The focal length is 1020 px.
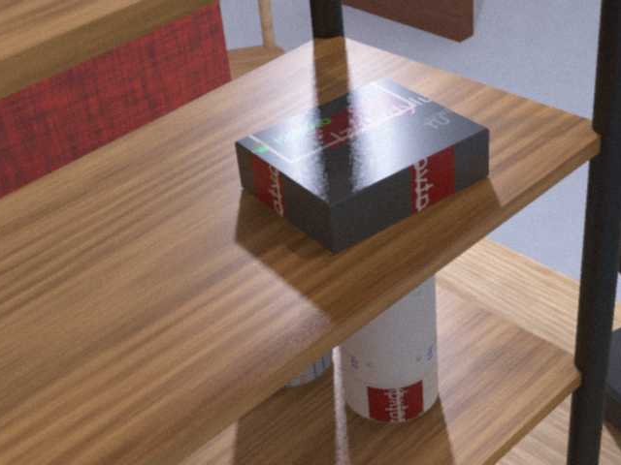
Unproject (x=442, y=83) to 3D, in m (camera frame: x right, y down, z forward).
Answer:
(0.071, -0.080, 0.549)

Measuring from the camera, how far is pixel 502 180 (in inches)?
18.40

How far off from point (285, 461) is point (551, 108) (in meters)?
0.231

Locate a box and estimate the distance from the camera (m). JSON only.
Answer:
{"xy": [362, 162], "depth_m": 0.442}

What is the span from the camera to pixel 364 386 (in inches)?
21.50

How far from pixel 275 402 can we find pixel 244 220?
6.31 inches

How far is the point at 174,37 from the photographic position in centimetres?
111.7

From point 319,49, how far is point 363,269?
0.214 metres

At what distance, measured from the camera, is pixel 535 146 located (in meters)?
0.489

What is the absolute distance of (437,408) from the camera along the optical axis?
0.568 meters

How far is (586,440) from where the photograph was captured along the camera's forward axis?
0.609 meters

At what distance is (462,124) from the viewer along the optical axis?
1.512ft

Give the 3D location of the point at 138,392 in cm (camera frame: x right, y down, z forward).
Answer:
(-6.3, 5.9, 37.5)

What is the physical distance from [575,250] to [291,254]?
80.17 inches

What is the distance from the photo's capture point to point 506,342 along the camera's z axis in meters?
0.607
